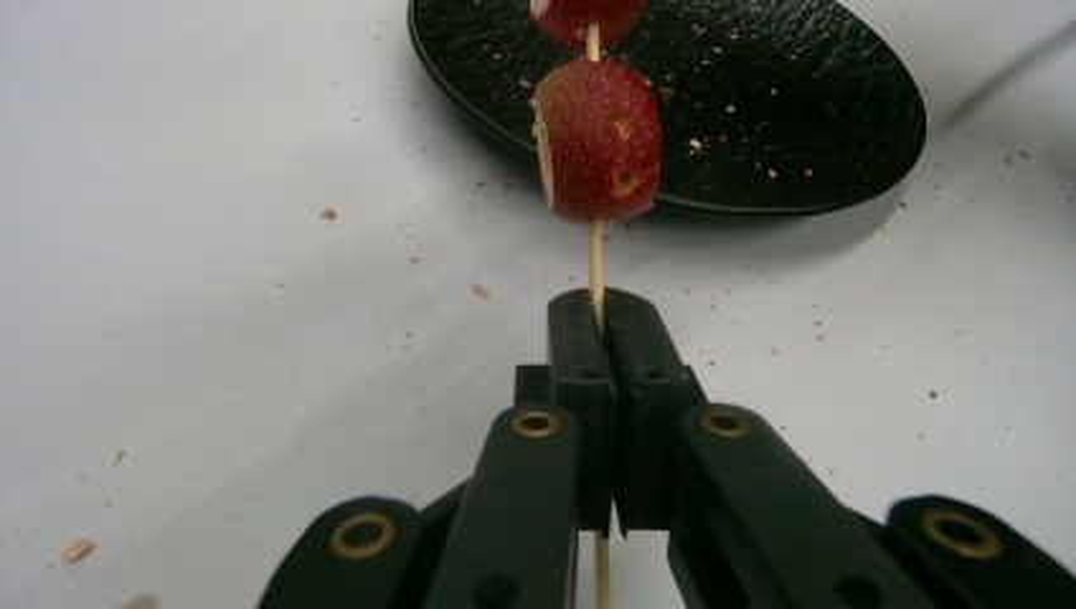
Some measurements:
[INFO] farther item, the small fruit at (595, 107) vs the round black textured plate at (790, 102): the round black textured plate
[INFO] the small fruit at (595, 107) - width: 0.021 meters
